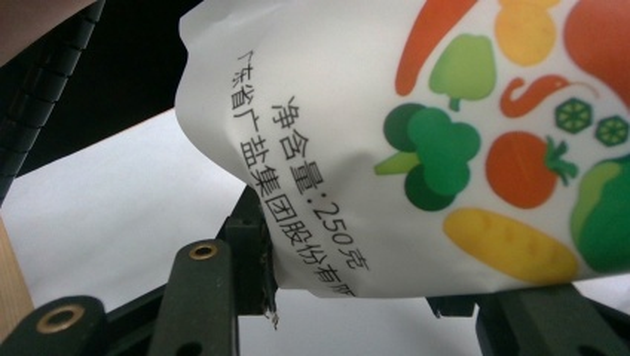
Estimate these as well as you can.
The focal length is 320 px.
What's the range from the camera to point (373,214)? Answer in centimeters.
6.3

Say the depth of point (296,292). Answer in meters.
0.174

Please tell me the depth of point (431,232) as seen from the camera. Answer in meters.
0.061

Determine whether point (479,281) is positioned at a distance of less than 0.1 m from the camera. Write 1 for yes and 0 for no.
1

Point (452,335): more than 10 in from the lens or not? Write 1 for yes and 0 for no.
0

